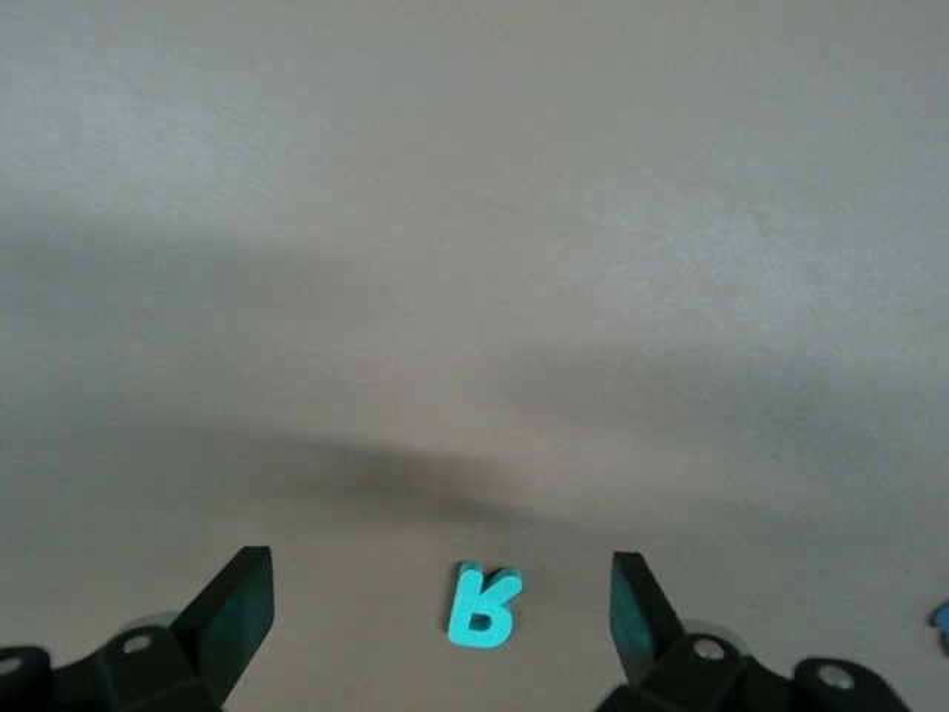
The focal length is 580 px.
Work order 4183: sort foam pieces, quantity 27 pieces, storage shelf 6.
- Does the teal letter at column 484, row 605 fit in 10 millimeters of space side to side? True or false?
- false
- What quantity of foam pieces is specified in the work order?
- 27 pieces
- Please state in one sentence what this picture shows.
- The picture shows a small turquoise letter lying on a plain greyish surface, with the two dark jaws of a gripper visible at the lower edge.
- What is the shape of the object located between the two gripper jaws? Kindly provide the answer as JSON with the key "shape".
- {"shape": "letter R"}
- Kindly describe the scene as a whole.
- A smooth, greyish-beige surface with soft shadows and faint highlights fills most of the view. Two black gripper jaws extend from the bottom corners, and a bright turquoise item lies between them. A small part of a blue object is also visible at the right edge.
